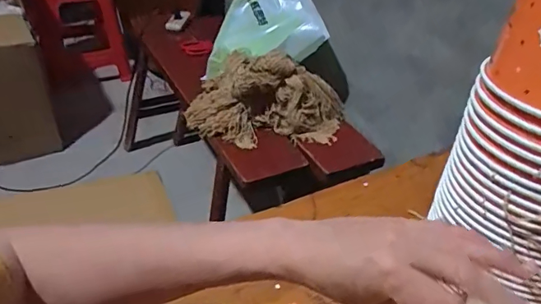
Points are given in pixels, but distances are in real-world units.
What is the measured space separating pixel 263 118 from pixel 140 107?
800 mm

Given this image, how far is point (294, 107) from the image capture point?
1030 millimetres

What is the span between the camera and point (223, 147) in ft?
3.284

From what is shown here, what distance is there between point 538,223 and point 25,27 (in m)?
1.733

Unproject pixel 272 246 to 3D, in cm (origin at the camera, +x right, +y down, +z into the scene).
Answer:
(0.2, 6.9, 32.8)

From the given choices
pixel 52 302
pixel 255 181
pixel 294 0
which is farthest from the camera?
pixel 294 0

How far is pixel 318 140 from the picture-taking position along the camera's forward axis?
42.79 inches

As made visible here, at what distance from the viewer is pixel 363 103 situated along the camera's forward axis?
1276mm

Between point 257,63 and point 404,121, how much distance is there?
504 mm

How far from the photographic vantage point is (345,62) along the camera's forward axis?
1.218 m

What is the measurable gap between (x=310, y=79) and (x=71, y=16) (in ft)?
5.918

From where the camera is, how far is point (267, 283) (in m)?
0.470

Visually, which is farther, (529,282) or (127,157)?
(127,157)

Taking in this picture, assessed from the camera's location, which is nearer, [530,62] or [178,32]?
[530,62]

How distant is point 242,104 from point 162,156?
0.903m

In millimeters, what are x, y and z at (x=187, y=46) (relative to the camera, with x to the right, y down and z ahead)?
(-248, -315, 1372)

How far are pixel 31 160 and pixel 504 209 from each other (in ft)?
5.656

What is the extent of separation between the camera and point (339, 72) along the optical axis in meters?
1.234

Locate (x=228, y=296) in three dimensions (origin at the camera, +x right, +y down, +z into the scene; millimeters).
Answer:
(-42, 146, 459)

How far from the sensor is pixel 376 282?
0.284 m

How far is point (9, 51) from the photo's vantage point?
1.394m

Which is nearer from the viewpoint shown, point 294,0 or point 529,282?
point 529,282

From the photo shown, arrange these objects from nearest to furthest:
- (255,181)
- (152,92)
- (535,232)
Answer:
(535,232) < (255,181) < (152,92)
